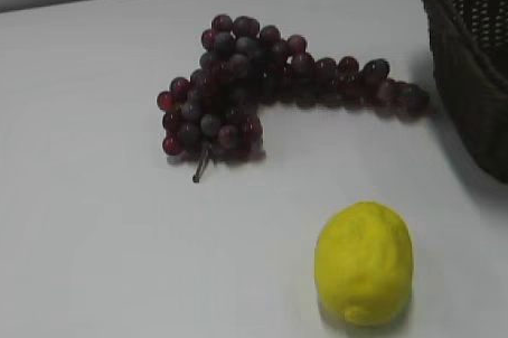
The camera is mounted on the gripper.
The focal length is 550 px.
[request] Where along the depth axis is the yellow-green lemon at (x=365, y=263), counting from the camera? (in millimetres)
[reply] 331 millimetres
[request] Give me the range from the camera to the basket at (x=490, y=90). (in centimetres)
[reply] 35.5 centimetres
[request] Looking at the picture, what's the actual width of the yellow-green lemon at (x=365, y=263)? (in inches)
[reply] 2.4 inches
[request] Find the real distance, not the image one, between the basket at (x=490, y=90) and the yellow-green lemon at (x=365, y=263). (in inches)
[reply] 5.6 inches
